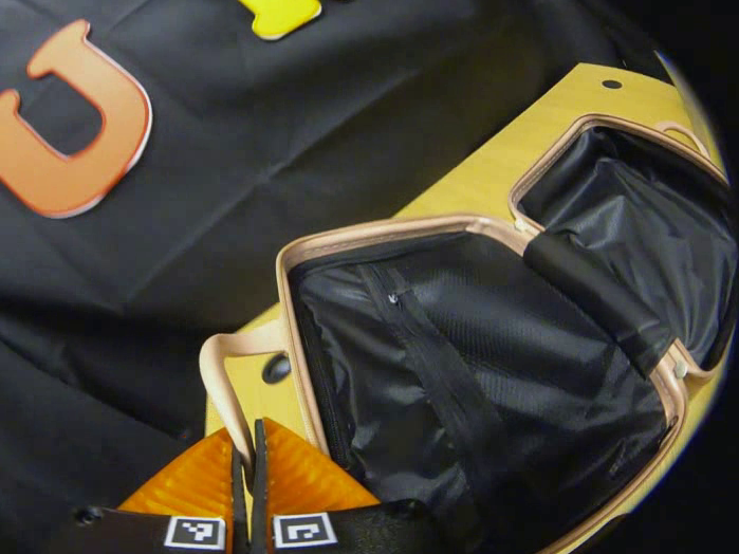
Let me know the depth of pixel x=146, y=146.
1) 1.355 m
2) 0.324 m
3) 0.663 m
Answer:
2) 0.324 m
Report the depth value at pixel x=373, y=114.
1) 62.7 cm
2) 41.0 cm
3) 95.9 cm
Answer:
2) 41.0 cm
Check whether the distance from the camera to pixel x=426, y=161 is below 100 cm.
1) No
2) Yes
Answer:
2) Yes
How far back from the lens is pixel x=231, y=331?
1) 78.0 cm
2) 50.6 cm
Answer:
2) 50.6 cm
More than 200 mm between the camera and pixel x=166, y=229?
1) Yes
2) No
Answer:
1) Yes
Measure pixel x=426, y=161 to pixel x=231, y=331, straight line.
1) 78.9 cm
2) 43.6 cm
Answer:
2) 43.6 cm
